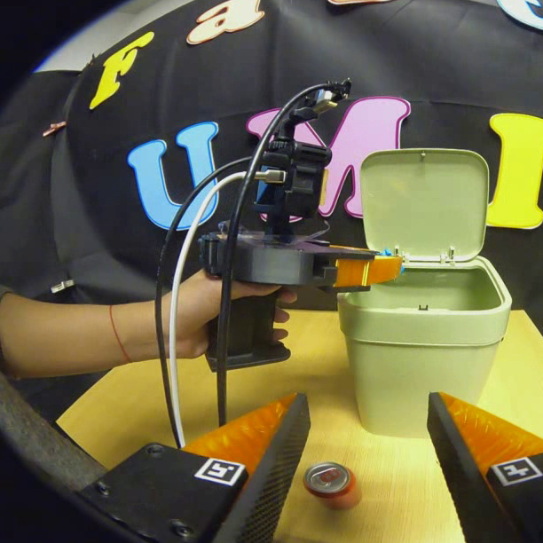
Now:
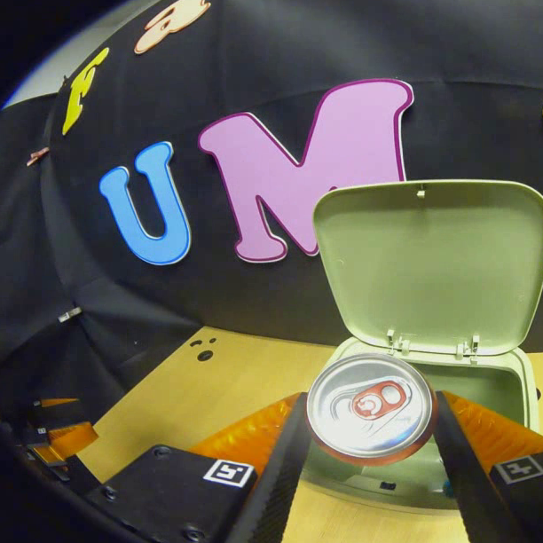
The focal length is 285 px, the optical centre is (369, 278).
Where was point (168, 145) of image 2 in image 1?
[214, 124]
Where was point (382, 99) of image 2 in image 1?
[390, 111]
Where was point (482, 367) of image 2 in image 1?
[458, 270]
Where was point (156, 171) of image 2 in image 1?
[198, 145]
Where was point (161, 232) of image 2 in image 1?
[187, 199]
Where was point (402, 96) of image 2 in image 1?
[403, 109]
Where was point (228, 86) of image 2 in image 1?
[278, 86]
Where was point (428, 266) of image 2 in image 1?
[424, 198]
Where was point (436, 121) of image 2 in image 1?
[422, 127]
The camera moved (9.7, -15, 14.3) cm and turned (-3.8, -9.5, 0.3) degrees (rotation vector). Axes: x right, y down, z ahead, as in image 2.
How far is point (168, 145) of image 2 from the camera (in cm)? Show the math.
In image 1: (214, 124)
Lens distortion: too large to triangulate
Depth ≈ 36.7 cm
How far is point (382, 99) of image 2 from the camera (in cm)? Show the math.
In image 1: (390, 111)
Lens distortion: too large to triangulate
Depth ≈ 28.7 cm
